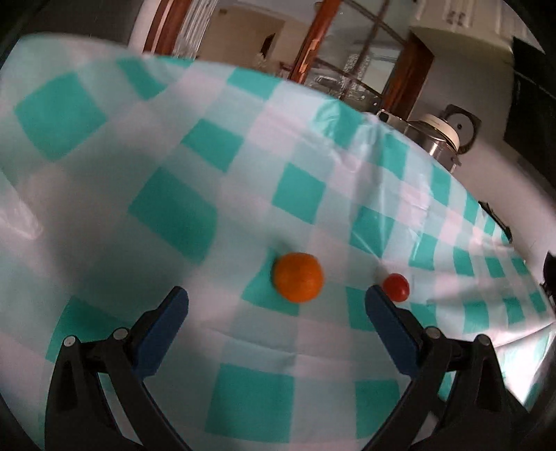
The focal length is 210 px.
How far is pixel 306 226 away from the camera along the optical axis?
0.25 metres

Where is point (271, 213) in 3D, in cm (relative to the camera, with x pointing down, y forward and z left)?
(-1.6, 23.1, 0.6)

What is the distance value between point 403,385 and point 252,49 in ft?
14.05

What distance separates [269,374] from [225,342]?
1.68 inches

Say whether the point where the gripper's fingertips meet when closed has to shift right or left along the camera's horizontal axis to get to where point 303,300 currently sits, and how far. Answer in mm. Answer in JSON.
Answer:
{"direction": "right", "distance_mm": 24}

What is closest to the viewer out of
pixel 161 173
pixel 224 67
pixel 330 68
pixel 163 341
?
pixel 163 341

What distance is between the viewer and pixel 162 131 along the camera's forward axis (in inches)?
6.28

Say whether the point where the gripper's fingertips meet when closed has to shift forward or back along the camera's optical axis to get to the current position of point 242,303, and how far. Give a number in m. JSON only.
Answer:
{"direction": "forward", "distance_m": 0.039}

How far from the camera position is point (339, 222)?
0.873ft

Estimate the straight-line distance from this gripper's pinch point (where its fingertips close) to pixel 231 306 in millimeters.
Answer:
54

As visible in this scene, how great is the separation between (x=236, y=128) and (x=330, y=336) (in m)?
0.24

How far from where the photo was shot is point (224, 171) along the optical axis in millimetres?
210

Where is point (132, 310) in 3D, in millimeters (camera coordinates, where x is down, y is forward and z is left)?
(45, 92, 80)

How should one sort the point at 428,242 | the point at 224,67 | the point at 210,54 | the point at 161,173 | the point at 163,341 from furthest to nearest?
1. the point at 210,54
2. the point at 428,242
3. the point at 224,67
4. the point at 161,173
5. the point at 163,341

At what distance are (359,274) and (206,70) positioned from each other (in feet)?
1.05

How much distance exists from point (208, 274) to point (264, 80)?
0.22 m

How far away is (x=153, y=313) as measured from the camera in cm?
7.5

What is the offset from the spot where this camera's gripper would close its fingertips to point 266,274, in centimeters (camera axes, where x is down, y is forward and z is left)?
(0.7, 5.9, 0.9)

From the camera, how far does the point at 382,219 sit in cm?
26.5

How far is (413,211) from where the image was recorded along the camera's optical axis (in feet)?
0.88

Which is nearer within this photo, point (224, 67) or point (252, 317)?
point (252, 317)

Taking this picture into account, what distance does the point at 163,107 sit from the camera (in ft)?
0.55

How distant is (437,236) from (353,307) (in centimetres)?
20.7

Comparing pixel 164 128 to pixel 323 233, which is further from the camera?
pixel 323 233

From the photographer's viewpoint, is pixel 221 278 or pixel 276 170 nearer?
pixel 221 278

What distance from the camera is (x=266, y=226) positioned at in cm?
22.2

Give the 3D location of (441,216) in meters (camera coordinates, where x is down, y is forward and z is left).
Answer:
(-0.019, 0.275, -0.270)
